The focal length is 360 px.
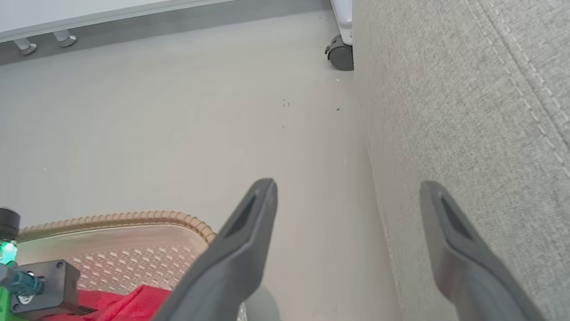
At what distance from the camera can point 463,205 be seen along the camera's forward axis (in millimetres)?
145

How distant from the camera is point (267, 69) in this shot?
0.660 m

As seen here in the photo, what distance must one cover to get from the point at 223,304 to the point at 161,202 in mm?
483

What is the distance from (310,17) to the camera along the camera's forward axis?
0.733m

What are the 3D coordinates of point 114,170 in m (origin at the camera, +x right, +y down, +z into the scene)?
(-0.256, 0.016, 0.582)

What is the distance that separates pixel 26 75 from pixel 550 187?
36.22 inches

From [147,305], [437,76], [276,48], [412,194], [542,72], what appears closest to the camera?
[542,72]

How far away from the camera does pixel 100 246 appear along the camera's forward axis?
14.49 inches

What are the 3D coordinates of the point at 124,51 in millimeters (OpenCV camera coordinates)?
(-321, -219, 768)

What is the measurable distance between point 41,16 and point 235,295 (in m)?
0.833

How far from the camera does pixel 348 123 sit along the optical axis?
554mm

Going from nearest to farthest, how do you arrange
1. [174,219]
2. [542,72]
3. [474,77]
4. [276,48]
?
[542,72]
[474,77]
[174,219]
[276,48]

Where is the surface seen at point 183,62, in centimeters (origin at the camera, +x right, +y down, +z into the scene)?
(-19.0, -18.5, 71.1)

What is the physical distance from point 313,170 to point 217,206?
0.141 metres

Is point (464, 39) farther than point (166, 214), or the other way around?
point (166, 214)

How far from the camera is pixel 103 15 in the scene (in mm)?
725

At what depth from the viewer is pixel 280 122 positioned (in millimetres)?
579

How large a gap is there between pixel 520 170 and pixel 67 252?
39.4 centimetres

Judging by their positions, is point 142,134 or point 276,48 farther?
point 276,48

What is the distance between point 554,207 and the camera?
11.0cm

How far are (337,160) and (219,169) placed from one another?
0.567ft

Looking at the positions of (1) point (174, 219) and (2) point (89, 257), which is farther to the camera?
(2) point (89, 257)

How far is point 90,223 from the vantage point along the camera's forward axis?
346 millimetres
